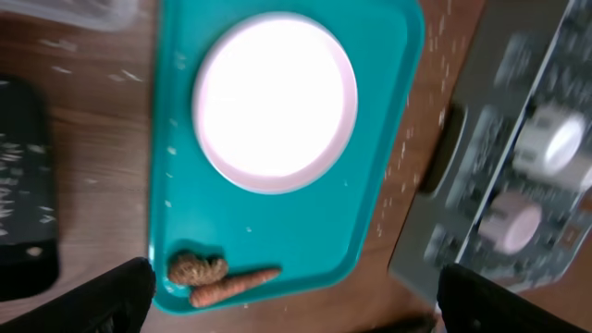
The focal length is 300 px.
How far off is the teal tray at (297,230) from the hand's fingertips?
=> 12.9 inches
Lining up with the carrot at (210,294) — what's the left/right and up/down move for the gripper?
=> left 4.1 inches, then down 8.8 inches
So how far away from us is the carrot at (210,294) in this picture?
=> 14.1 inches
